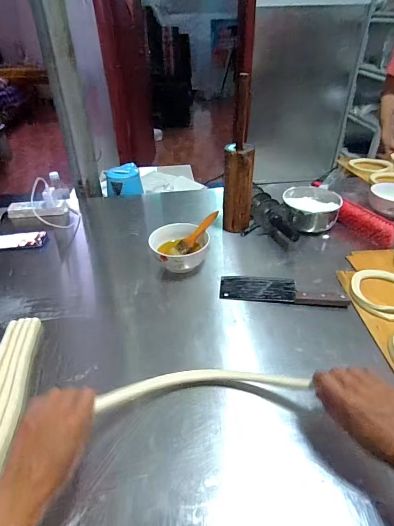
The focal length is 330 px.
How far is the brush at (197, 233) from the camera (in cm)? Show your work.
Edges: (216, 211), (180, 253)
Physical size across the view ~ 14.1 cm
Size in pixels = sqrt((216 - 180)**2 + (253 - 211)**2) = 55 px
Distance from the camera = focal length * physical size / size in pixels = 330 * 14.1 / 55 = 84.6 cm
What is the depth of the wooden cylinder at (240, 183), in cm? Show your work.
Edges: (239, 149), (237, 233)
Physical size across the view ~ 23.4 cm
Size in pixels = sqrt((239 - 237)**2 + (233 - 149)**2) = 84 px
Distance from the camera = focal length * physical size / size in pixels = 330 * 23.4 / 84 = 91.9 cm
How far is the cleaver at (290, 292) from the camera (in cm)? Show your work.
Edges: (220, 287), (346, 296)
Physical size across the view ~ 29.2 cm
Size in pixels = sqrt((346 - 220)**2 + (296 - 287)**2) = 126 px
Distance from the camera = focal length * physical size / size in pixels = 330 * 29.2 / 126 = 76.5 cm
